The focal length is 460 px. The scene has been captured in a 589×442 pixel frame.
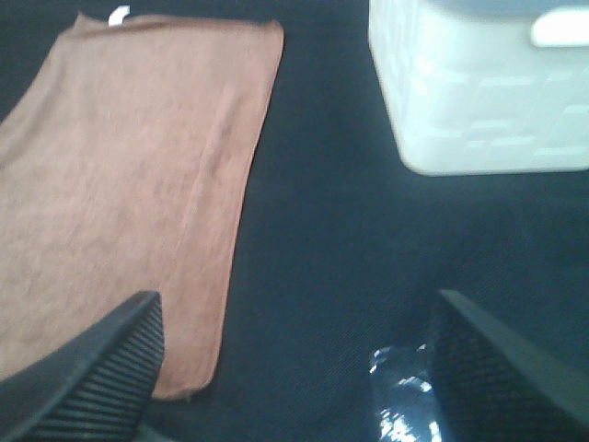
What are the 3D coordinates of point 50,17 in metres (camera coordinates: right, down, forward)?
(-0.360, -0.277, 0.685)

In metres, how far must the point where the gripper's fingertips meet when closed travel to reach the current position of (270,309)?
0.275

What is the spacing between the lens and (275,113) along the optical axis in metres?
0.548

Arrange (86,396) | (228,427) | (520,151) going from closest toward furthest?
(86,396), (228,427), (520,151)

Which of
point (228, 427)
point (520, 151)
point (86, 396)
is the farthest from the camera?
point (520, 151)

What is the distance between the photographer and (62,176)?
485 millimetres

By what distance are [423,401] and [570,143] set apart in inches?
11.51

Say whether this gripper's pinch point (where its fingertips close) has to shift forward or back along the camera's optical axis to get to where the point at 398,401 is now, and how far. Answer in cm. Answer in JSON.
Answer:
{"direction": "forward", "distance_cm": 22.1}

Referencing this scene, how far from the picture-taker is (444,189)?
473 millimetres

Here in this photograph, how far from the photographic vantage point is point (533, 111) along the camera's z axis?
424 mm

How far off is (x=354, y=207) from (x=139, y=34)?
0.417 m

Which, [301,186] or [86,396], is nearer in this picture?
[86,396]

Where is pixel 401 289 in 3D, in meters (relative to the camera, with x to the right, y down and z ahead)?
(0.093, 0.073, 0.401)

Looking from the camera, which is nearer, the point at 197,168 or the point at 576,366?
the point at 576,366

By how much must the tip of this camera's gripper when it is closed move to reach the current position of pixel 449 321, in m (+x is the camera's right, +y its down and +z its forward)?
(0.035, -0.005, -0.015)

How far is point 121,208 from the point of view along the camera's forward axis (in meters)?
0.458

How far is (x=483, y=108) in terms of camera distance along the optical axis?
42.2 centimetres

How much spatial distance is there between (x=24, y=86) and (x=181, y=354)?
0.426m

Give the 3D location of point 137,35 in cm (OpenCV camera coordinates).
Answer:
(-22.0, -23.8, 65.1)

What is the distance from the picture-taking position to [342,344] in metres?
0.370

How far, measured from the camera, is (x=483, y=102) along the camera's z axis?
417 millimetres

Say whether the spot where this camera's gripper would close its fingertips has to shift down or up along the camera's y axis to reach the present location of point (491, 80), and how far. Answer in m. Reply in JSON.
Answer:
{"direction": "up", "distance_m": 0.138}

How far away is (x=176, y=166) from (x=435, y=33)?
0.286m

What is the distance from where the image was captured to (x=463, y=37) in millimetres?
367

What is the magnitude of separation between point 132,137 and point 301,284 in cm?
26.7

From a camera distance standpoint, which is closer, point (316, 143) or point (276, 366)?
point (276, 366)

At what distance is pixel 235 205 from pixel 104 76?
0.280m
